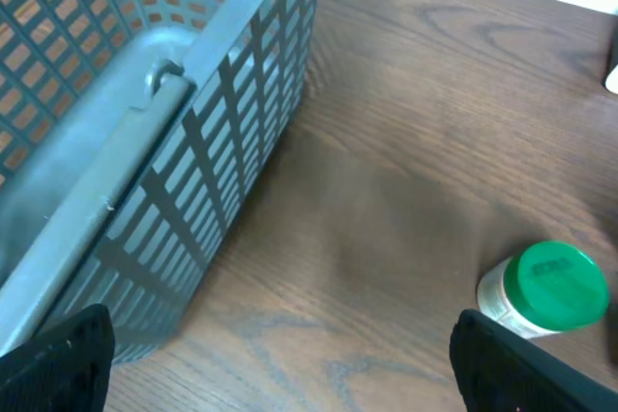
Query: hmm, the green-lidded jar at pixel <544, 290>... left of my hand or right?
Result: right
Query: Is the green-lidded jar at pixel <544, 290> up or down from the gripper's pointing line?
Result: down
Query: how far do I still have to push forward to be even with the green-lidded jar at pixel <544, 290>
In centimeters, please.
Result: about 16.4 centimeters
